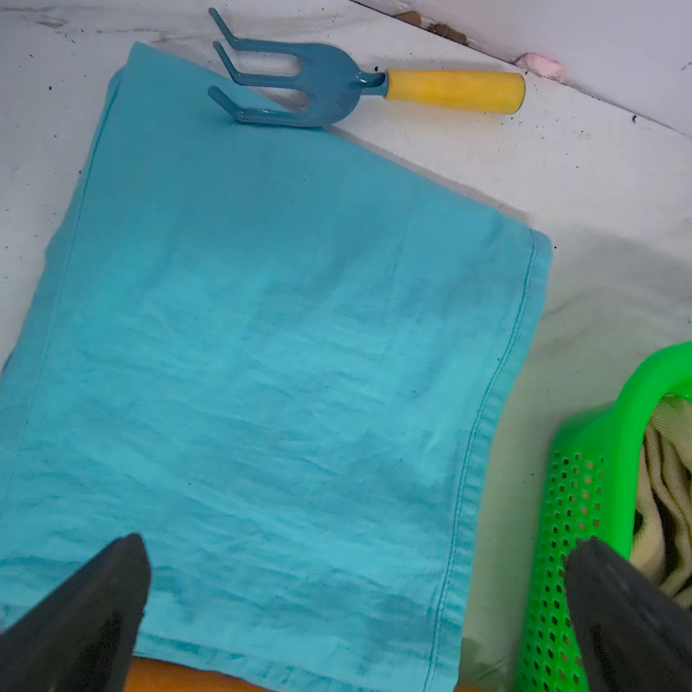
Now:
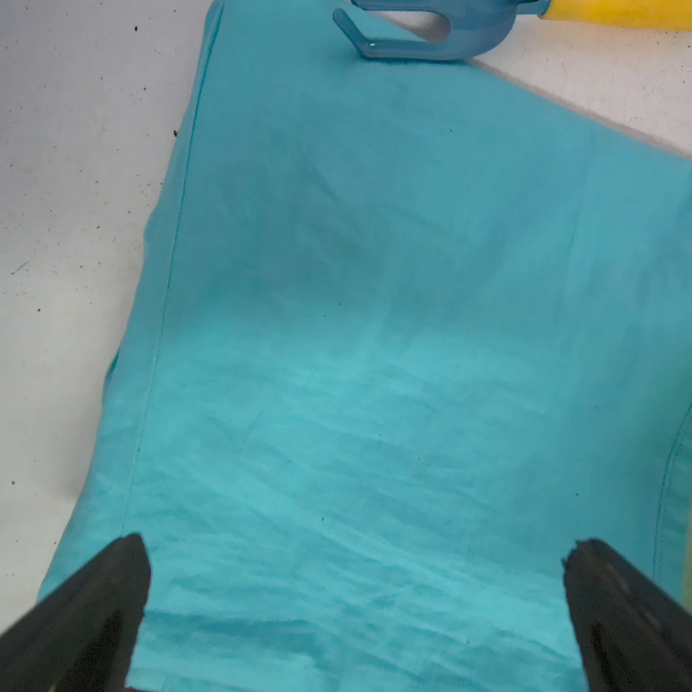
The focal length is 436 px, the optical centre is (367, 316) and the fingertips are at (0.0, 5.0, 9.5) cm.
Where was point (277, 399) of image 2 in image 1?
[153, 385]
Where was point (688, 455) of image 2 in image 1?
[484, 430]
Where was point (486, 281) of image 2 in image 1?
[330, 295]
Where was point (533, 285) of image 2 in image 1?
[366, 298]
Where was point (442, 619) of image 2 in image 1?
[286, 561]
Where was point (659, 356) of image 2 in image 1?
[460, 352]
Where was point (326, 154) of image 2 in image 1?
[203, 194]
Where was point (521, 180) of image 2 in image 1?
[361, 219]
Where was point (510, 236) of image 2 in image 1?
[350, 260]
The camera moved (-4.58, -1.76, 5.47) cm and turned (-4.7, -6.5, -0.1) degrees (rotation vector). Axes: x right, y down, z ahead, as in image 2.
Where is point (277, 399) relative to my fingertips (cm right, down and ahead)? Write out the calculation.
In image 1: (153, 385)
Lens distortion: small
Without the rotation = (153, 385) rotated by (4.7, 6.5, 0.1) degrees = (213, 346)
Shift in x = 213 − 277 = -64 px
Pixels from centre = 213 − 367 = -154 px
Depth = (focal length × move right − pixels from centre × move ahead) / shift = (436 × (-4.58) − (-154) × 5.47) / (-64) = (-1996.88 − (-842.38)) / (-64) = -1154.5 / (-64) = 18.0 cm
Right of the camera ≈ -3.8 cm
Down from the camera ≈ 3.2 cm
From the fingertips = (right, down, depth) − fingertips = (-3.8, 3.2, 18.0) − (0.0, 5.0, 9.5) = (-3.8, -1.8, 8.5) cm
Is that point where the fingertips would close? no
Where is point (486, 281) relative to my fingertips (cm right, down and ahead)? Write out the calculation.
In image 1: (330, 295)
Lens distortion: small
Without the rotation = (330, 295) rotated by (4.7, 6.5, 0.1) degrees = (380, 259)
Shift in x = 380 − 486 = -106 px
Pixels from centre = 380 − 367 = 13 px
Depth = (focal length × move right − pixels from centre × move ahead) / shift = (436 × (-4.58) − 13 × 5.47) / (-106) = (-1996.88 − 71.11) / (-106) = -2067.99 / (-106) = 19.5 cm
Right of the camera = (x − centre x) × depth / focal length = (486 − 367) × 19.5 / 436 = 5.3 cm
Down from the camera = (y − centre y) × depth / focal length = (281 − 316) × 19.5 / 436 = -1.6 cm
From the fingertips = (right, down, depth) − fingertips = (5.3, -1.6, 19.5) − (0.0, 5.0, 9.5) = (5.3, -6.6, 10.0) cm
Is that point where the fingertips would close? no
